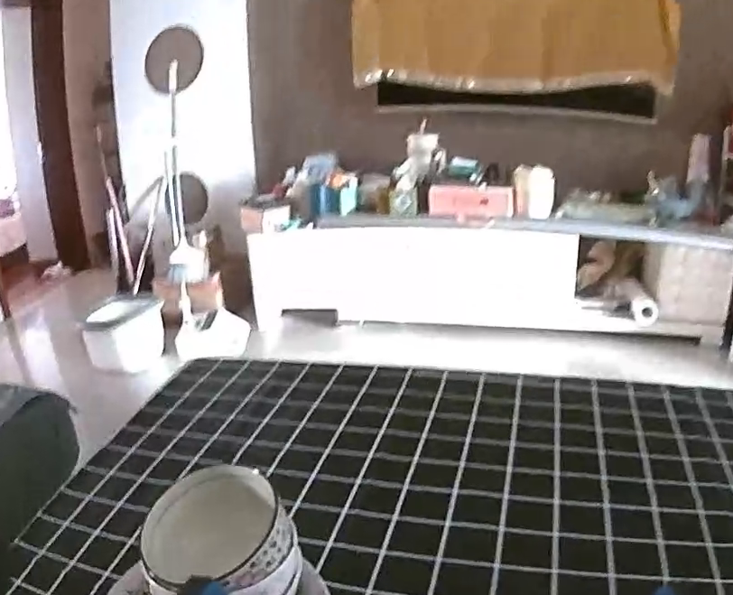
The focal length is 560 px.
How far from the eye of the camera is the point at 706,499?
1.498 feet

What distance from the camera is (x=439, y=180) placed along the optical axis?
185.4 centimetres

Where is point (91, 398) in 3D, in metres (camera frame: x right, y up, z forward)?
(-0.955, -0.294, 1.708)

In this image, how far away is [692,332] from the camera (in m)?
1.79

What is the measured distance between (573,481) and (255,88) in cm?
215.3

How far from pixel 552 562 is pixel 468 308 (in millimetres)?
1546

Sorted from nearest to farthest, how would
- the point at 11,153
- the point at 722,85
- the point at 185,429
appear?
the point at 185,429 < the point at 722,85 < the point at 11,153

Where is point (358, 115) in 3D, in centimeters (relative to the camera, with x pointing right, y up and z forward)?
(-4.7, 74.5, 215.3)

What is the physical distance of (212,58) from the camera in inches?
84.97

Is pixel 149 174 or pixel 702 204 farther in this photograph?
pixel 149 174

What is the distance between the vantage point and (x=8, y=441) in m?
0.73

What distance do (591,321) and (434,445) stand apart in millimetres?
1463

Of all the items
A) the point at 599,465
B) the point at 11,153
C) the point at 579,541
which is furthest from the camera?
the point at 11,153

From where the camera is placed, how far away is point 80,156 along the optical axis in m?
3.23

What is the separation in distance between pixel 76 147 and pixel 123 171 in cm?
121.4

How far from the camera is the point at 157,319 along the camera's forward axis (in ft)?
6.25

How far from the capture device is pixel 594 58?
5.891 feet

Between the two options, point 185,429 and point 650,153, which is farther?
point 650,153

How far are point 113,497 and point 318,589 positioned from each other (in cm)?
31.2

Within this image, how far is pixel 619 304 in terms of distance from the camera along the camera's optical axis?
1871mm

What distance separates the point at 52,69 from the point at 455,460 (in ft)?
12.25

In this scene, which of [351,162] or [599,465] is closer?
[599,465]

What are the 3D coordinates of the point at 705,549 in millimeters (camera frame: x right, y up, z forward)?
(311, -219, 394)
